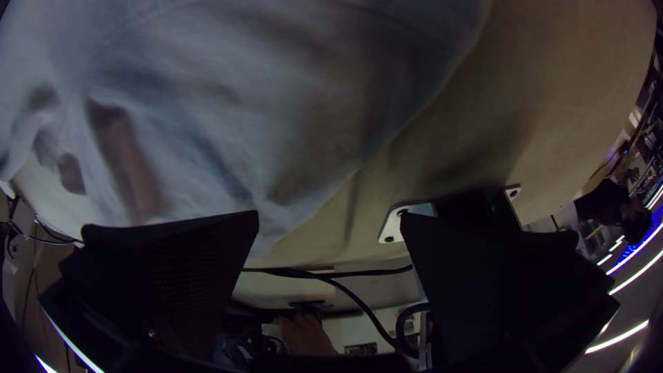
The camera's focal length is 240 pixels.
camera-to-pixel (x=282, y=129) distance	0.085 m
depth reading for pixel (x=405, y=44)	0.064 m
estimated 3D distance, pixel (x=309, y=154) to pixel (x=510, y=197)	0.166 m
pixel (x=463, y=158) depth	0.109 m
pixel (x=510, y=197) distance to camera	0.150 m
pixel (x=463, y=158) to pixel (x=150, y=94) dist	0.143 m
pixel (x=150, y=94) depth value	0.066 m
point-to-point distance pixel (x=405, y=44)–pixel (x=227, y=261)	0.096 m
